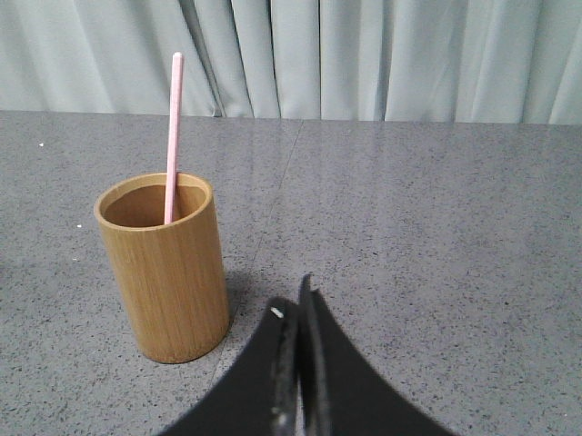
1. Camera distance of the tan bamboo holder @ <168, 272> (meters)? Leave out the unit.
0.309
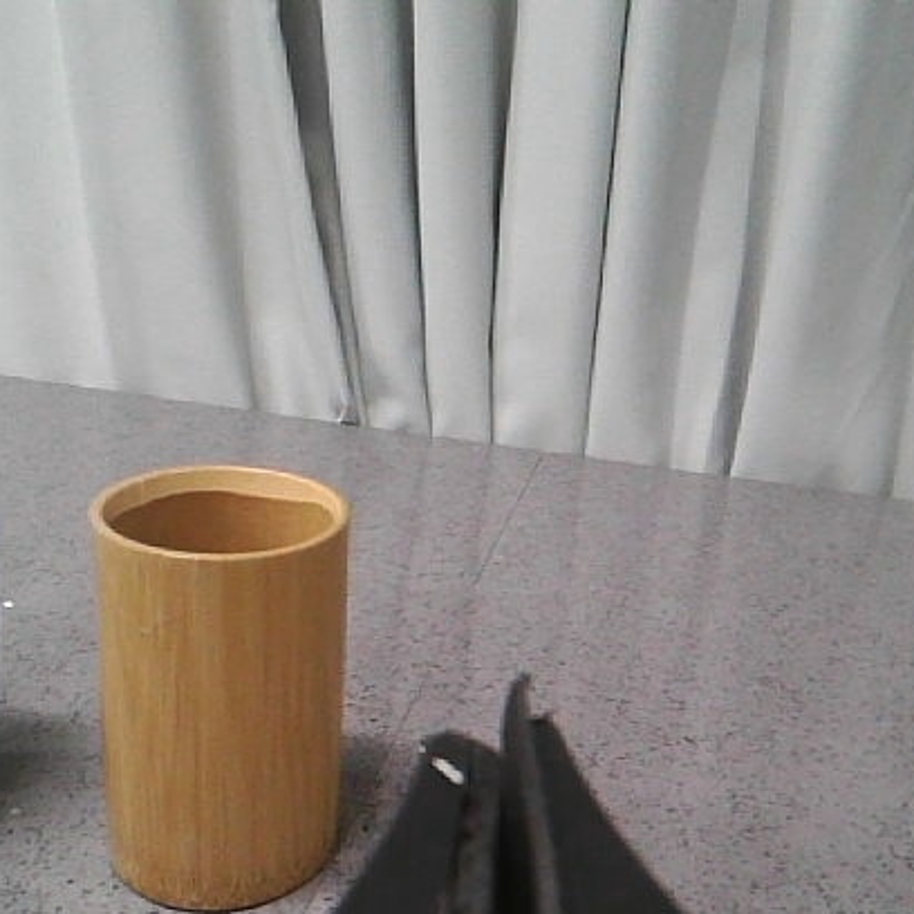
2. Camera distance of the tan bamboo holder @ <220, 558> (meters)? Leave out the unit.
0.324
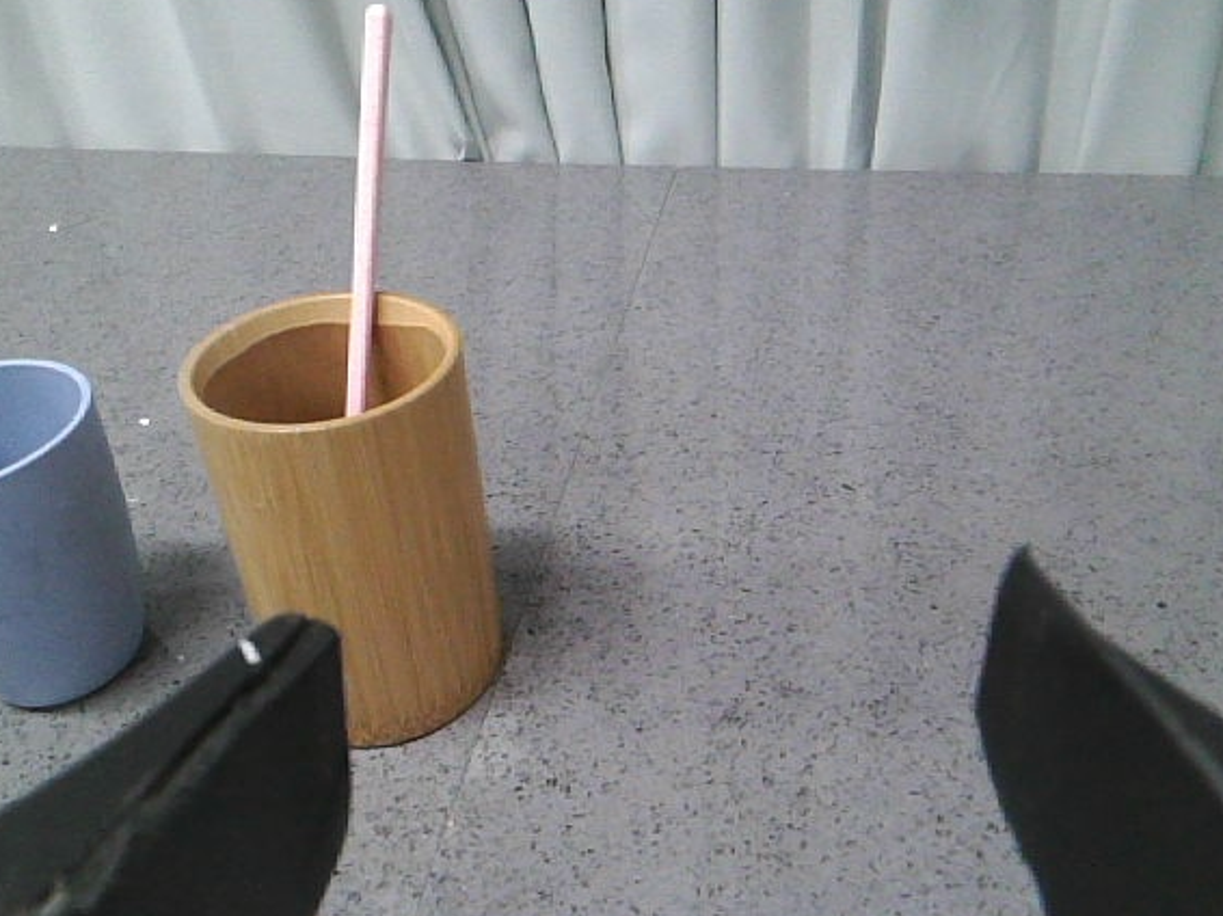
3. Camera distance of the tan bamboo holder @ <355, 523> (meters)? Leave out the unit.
0.308
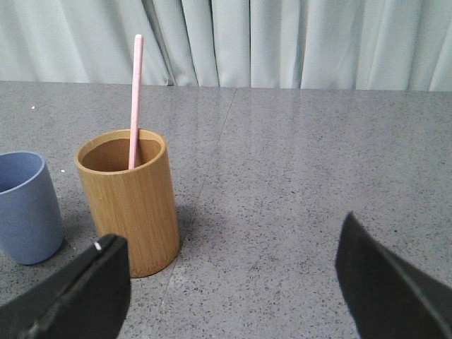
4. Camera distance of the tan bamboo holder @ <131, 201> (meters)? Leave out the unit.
0.305
